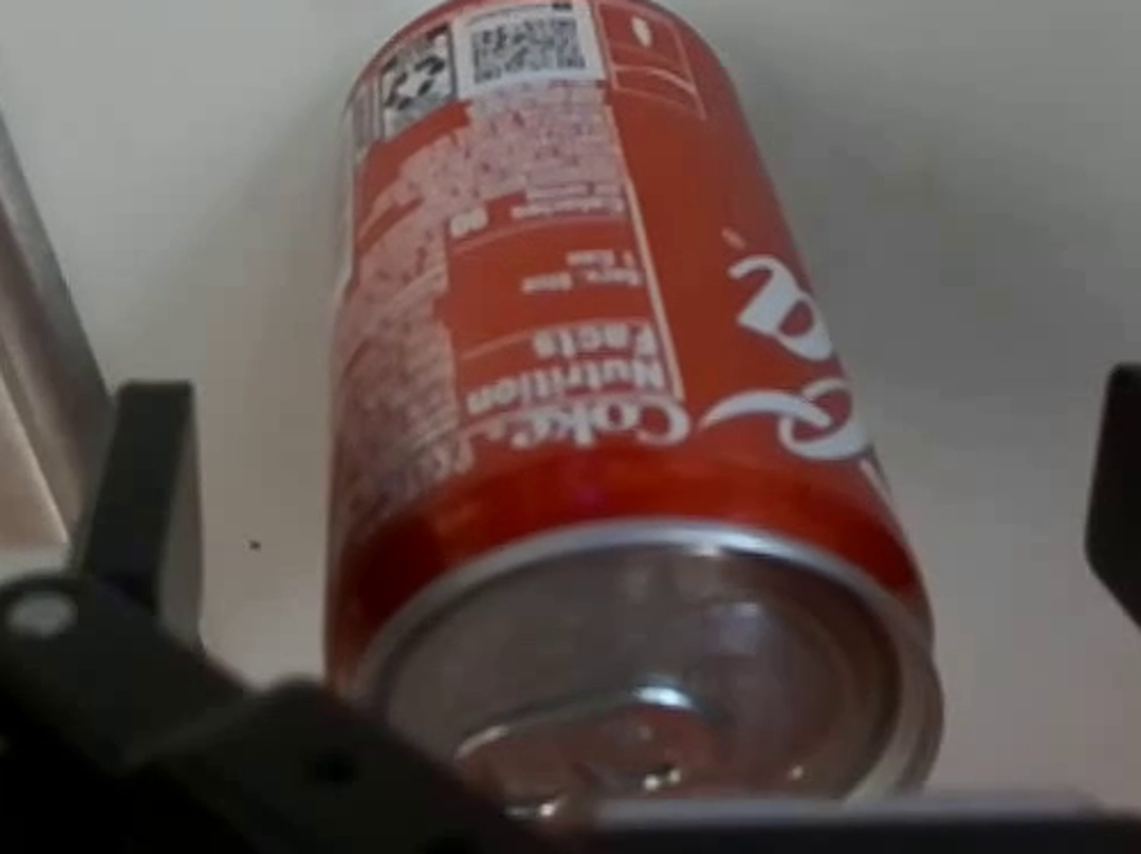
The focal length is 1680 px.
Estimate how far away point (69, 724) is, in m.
0.104
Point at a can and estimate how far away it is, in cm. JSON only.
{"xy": [615, 394], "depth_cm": 14.5}
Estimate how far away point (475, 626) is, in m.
0.139
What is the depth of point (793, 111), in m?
0.227
